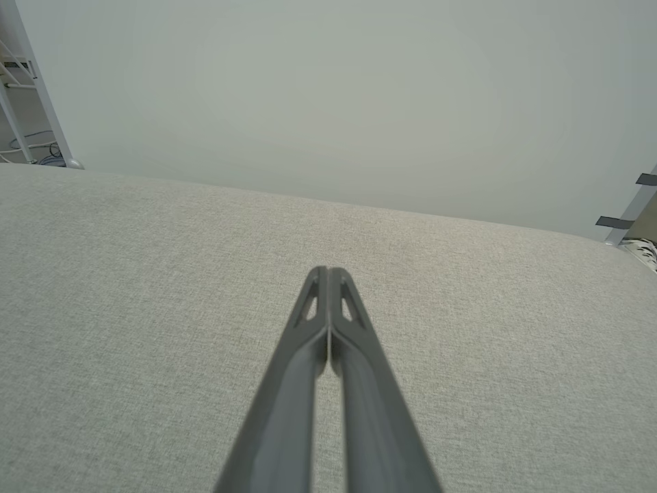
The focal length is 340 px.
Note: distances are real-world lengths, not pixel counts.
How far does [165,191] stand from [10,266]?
0.189 m

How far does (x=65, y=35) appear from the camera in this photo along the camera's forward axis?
0.585 m

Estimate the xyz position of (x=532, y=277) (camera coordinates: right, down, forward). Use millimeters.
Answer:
(213, 33, 356)

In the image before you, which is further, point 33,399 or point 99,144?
point 99,144

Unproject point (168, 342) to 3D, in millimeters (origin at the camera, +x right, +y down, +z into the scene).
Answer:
(-121, 73, 247)

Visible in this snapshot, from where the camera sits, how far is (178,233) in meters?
0.353

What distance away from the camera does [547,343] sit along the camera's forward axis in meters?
0.286

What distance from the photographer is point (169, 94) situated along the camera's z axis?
624mm

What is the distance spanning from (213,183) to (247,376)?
586 mm

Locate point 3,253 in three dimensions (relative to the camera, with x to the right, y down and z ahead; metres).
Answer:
(-0.318, 0.007, 0.306)

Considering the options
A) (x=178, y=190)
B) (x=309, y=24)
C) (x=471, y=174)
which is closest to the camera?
(x=178, y=190)

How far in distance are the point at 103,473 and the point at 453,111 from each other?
625mm

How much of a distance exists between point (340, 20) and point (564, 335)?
0.515 meters

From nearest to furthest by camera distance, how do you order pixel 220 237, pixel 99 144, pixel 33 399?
pixel 33 399, pixel 220 237, pixel 99 144

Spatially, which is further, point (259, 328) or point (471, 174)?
point (471, 174)

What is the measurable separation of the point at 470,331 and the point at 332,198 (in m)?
0.467

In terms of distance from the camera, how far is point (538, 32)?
0.482m

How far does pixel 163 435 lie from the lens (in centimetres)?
19.9

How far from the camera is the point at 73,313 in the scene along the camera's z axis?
0.259 metres

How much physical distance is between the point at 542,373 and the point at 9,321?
42.0 cm

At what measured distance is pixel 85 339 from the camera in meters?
0.242

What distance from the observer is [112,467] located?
0.184m

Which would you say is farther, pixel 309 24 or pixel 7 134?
pixel 7 134
